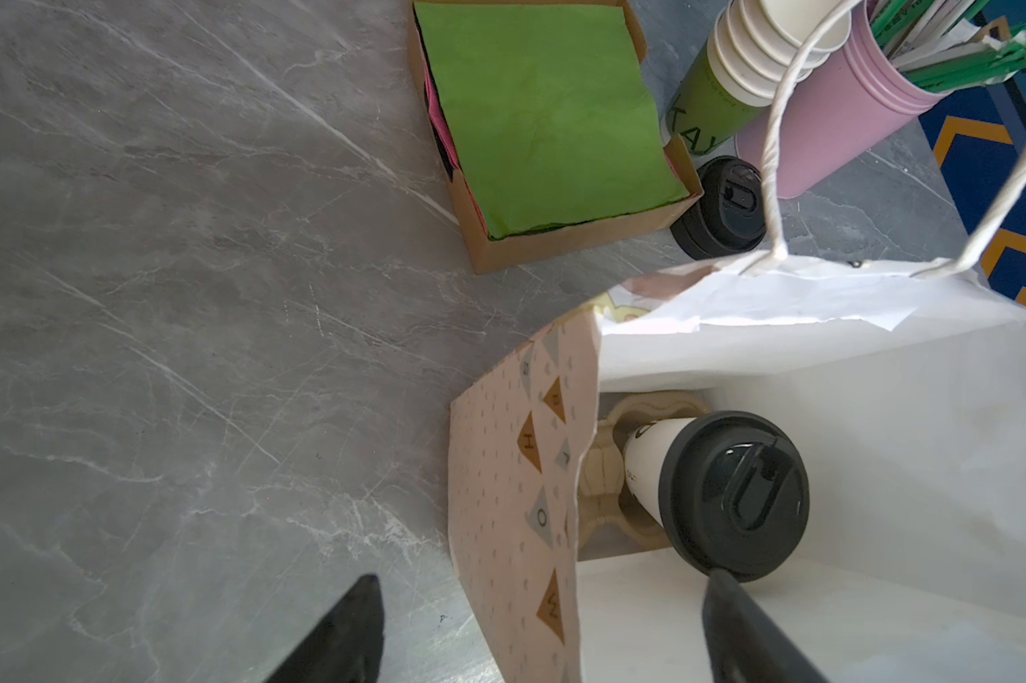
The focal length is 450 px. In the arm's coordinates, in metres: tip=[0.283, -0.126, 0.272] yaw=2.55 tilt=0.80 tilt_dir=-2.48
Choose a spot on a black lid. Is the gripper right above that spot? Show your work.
Black lid: at (721, 225)
Spot straight below the gripper: (442, 514)
Gap right in the image ≈ 0.234 m
Gap up in the image ≈ 0.231 m
Image right, in the arm's axes = (cos(yaw), sin(yaw)) = (cos(2.55), sin(2.55)) = (-0.830, 0.558)
Image up, in the arm's axes = (-sin(yaw), cos(yaw)) = (-0.558, -0.830)
Move = gap right · image right + gap up · image up = 0.234 · (-0.830, 0.558) + 0.231 · (-0.558, -0.830) = (-0.323, -0.061) m
Target = tip + move = (0.283, -0.126) + (-0.323, -0.061) = (-0.040, -0.187) m
Distance to move = √((-0.323)² + (-0.061)²) = 0.329 m
Lined up (within 0.02 m)? 0.329 ≥ 0.02, so no
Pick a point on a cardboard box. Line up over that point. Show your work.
Cardboard box: at (524, 248)
Spot straight below the gripper: (442, 514)
Gap right in the image ≈ 0.051 m
Gap up in the image ≈ 0.191 m
Image right, in the arm's axes = (cos(yaw), sin(yaw)) = (cos(2.55), sin(2.55)) = (-0.830, 0.558)
Image up, in the arm's axes = (-sin(yaw), cos(yaw)) = (-0.558, -0.830)
Move = gap right · image right + gap up · image up = 0.051 · (-0.830, 0.558) + 0.191 · (-0.558, -0.830) = (-0.149, -0.130) m
Target = tip + move = (0.283, -0.126) + (-0.149, -0.130) = (0.134, -0.256) m
Distance to move = √((-0.149)² + (-0.130)²) = 0.198 m
Lined up already (within 0.02 m)? 0.198 ≥ 0.02, so no
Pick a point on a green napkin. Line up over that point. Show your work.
Green napkin: at (546, 102)
Spot straight below the gripper: (442, 514)
Gap right in the image ≈ 0.066 m
Gap up in the image ≈ 0.314 m
Image right, in the arm's axes = (cos(yaw), sin(yaw)) = (cos(2.55), sin(2.55)) = (-0.830, 0.558)
Image up, in the arm's axes = (-sin(yaw), cos(yaw)) = (-0.558, -0.830)
Move = gap right · image right + gap up · image up = 0.066 · (-0.830, 0.558) + 0.314 · (-0.558, -0.830) = (-0.230, -0.224) m
Target = tip + move = (0.283, -0.126) + (-0.230, -0.224) = (0.053, -0.350) m
Distance to move = √((-0.230)² + (-0.224)²) = 0.321 m
Lined up already (within 0.02 m)? 0.321 ≥ 0.02, so no
